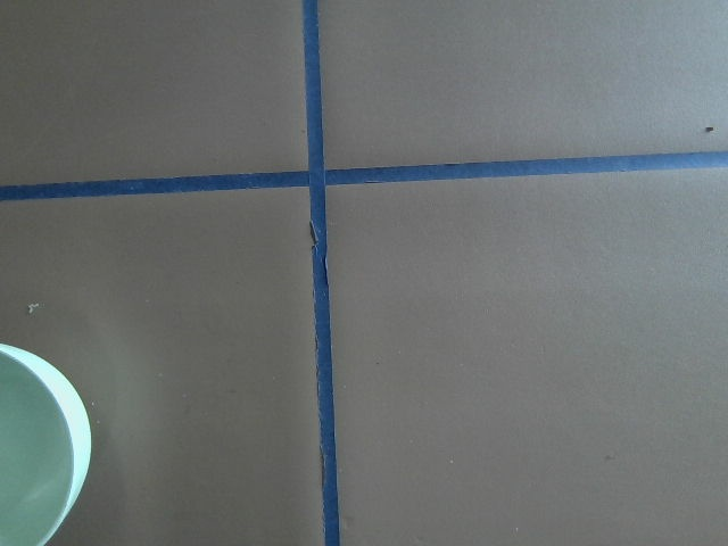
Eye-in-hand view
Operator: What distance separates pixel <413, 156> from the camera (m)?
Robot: 0.347
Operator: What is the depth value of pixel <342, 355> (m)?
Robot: 0.349
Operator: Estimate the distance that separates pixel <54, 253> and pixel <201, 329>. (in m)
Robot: 0.111
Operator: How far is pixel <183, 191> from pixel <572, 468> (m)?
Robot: 0.317
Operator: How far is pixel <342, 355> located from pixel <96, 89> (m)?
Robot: 0.240
